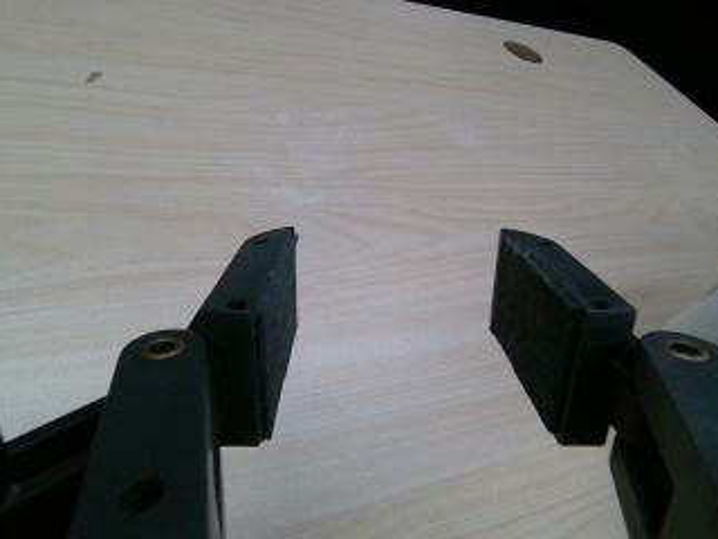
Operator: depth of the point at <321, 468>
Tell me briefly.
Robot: The point at <321, 468> sits 18.6 cm from the camera.
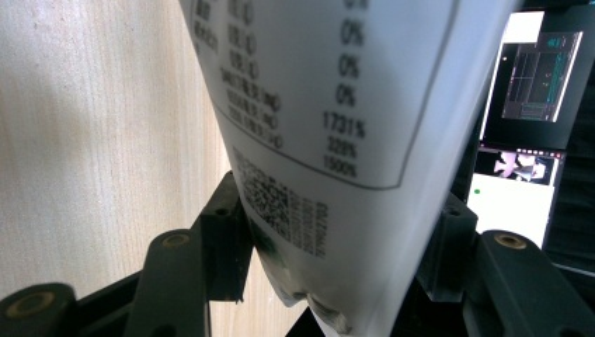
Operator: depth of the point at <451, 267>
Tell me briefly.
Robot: The point at <451, 267> sits 7.7 cm from the camera.
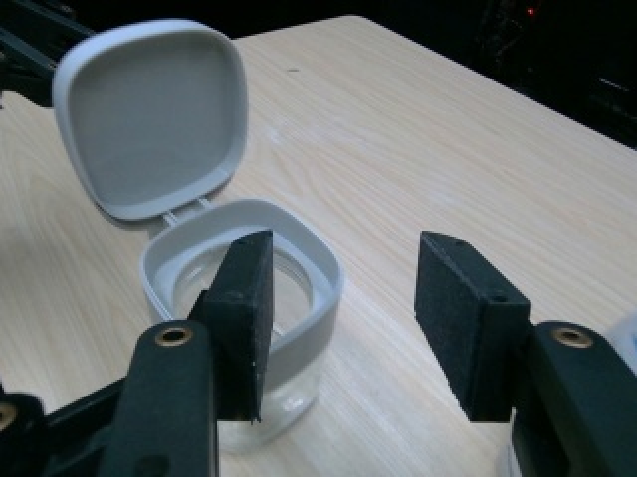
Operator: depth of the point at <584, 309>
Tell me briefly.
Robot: The point at <584, 309> sits 31.6 cm from the camera.
